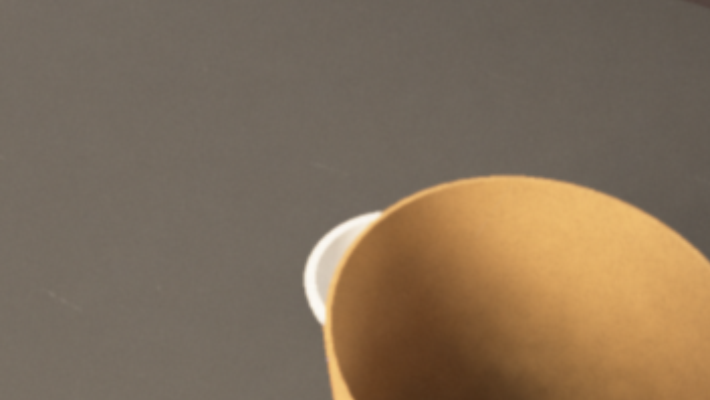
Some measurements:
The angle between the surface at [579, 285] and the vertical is 2 degrees.
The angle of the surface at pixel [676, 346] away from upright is 1 degree.
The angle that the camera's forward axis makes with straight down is 49 degrees.
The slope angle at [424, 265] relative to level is 89 degrees.
